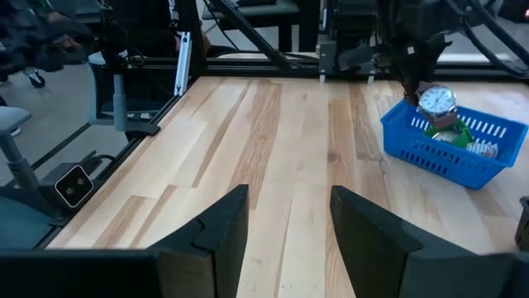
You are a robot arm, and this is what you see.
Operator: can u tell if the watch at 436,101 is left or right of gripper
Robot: right
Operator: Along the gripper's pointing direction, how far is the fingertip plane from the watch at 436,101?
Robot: 9.8 in
